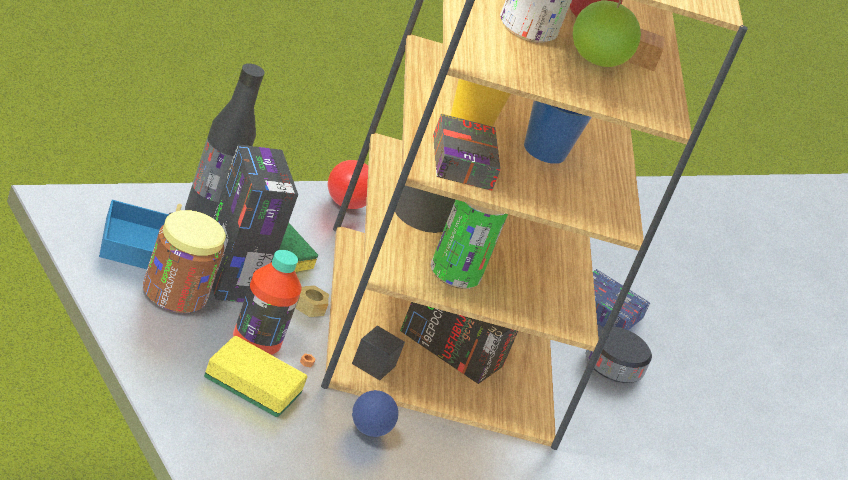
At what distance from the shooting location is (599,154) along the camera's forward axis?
10.035 ft

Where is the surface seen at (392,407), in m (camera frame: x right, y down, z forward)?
(-0.038, 0.204, 2.951)

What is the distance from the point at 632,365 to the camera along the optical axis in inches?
127.04

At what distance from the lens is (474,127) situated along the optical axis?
2946mm

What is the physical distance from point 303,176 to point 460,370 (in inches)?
61.87

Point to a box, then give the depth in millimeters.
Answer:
(252, 217), 3039 millimeters

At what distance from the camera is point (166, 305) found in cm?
304.3

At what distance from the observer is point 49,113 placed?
454.8cm

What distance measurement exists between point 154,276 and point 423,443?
396mm

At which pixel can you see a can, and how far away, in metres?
(466,244), 2.959 metres

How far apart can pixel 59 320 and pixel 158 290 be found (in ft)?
3.43

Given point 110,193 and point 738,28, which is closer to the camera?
point 738,28

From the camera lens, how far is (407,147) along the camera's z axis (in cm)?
292.2

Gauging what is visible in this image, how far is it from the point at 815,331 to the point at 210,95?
1664 mm

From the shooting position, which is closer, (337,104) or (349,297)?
(349,297)

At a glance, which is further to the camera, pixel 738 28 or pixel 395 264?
pixel 395 264

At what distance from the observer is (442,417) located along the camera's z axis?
10.017ft

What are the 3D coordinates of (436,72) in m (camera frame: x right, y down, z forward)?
(0.016, -0.214, 3.098)

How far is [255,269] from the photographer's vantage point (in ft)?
10.14
